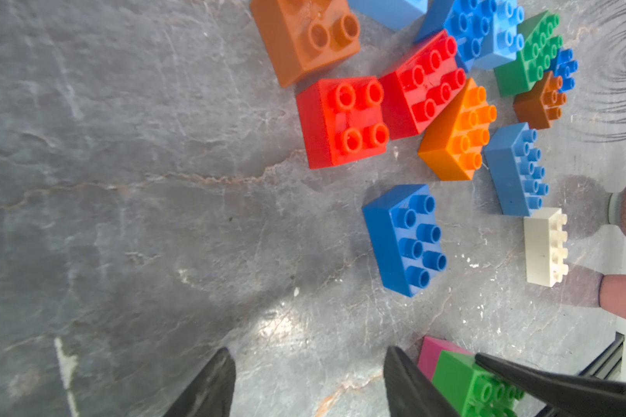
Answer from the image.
If I put my fingers on the right side of the blue brick located at (404, 230), from the camera's view, are they between the blue brick located at (404, 230) and the green brick located at (518, 75)?
yes
If this photo were flipped top-to-bottom, on which side of centre would the green brick located at (518, 75) be: left or right?
right
By the rule that equal-sized things look smaller with distance, which of two equal-sized objects at these positions would seem smallest, the blue brick located at (404, 230) or the green brick located at (518, 75)?
the green brick
Suppose a hand passes sideways just in front of the lens, blocking the blue brick located at (404, 230) later than the orange brick located at (306, 22). From which side, right or left, did it enter?
left
Reading the image from its top edge downward, does the blue brick located at (404, 230) come after the green brick located at (518, 75)?
yes
Which of the green brick located at (518, 75) or the blue brick located at (404, 230) survives longer if the picture is cropped upward from its bottom?
the green brick
